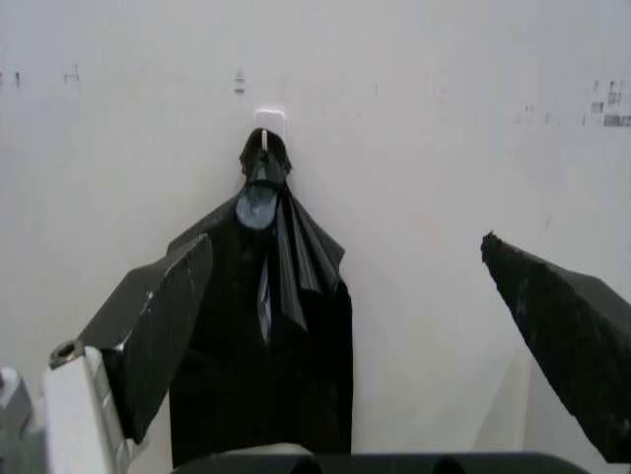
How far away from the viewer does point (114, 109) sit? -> 53.1 centimetres, roughly.
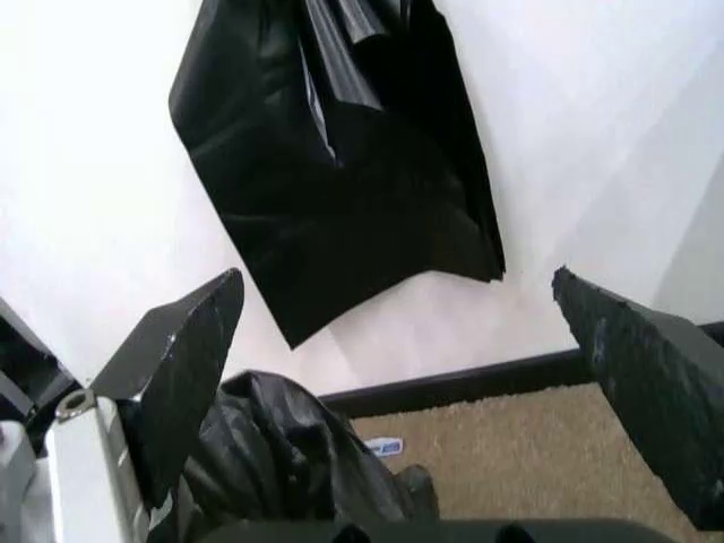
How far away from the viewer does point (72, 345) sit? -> 76.0 centimetres, roughly.
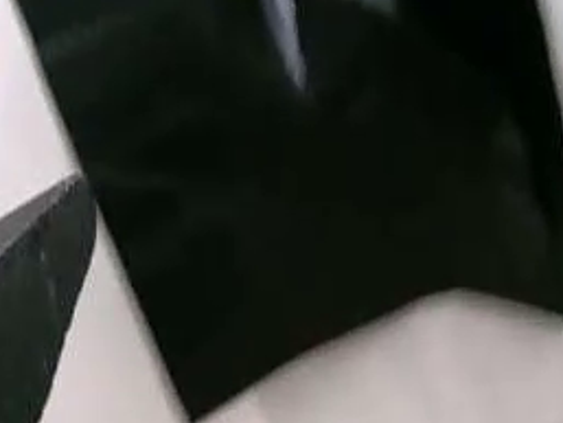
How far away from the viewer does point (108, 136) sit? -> 44.6 centimetres, roughly.
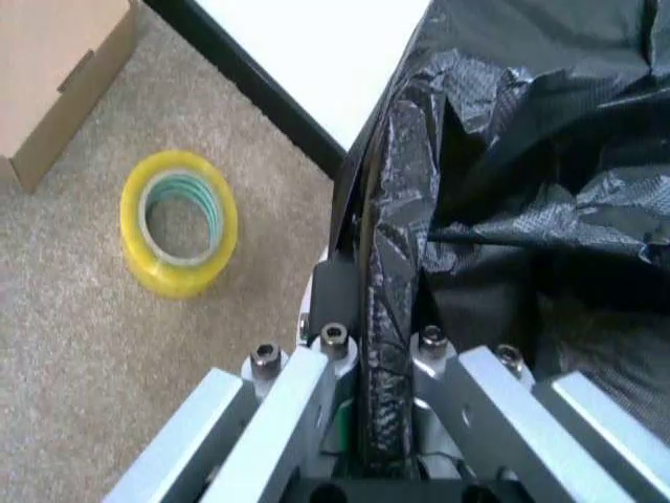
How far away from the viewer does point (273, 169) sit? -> 50.6 centimetres, roughly.
